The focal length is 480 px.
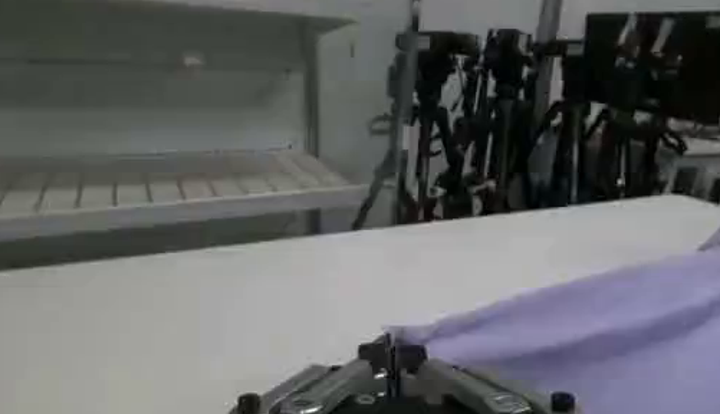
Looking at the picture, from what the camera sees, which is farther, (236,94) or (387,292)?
(236,94)

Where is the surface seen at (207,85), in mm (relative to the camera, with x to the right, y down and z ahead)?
(-369, -292, 1166)

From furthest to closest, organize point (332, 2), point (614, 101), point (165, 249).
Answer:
1. point (614, 101)
2. point (165, 249)
3. point (332, 2)

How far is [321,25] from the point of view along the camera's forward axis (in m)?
1.195

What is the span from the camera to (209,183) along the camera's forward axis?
0.990 meters

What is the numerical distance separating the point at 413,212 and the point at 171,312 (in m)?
0.887

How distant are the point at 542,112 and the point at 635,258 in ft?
3.581

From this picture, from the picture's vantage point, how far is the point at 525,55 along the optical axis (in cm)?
130.5

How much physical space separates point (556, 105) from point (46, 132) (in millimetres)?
1362

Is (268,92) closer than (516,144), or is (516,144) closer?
(268,92)

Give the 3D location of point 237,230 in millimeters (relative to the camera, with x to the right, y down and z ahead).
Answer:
(-322, 64, 1249)

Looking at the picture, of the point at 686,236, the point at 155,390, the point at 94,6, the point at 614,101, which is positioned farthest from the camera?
the point at 614,101

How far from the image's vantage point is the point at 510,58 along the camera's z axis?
128.5 centimetres

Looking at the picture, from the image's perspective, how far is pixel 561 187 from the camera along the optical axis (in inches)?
58.36

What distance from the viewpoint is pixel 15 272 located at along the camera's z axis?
437mm

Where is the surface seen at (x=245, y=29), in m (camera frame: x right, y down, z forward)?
(-0.278, -0.426, 1.170)

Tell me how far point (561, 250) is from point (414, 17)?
0.492 meters

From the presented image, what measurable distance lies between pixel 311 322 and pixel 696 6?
2.611 metres

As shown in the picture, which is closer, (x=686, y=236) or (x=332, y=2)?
(x=686, y=236)

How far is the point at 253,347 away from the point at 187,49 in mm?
961

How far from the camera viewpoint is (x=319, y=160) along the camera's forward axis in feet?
4.274

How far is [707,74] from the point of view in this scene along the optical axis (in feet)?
5.254

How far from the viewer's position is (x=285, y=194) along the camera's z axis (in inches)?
36.39
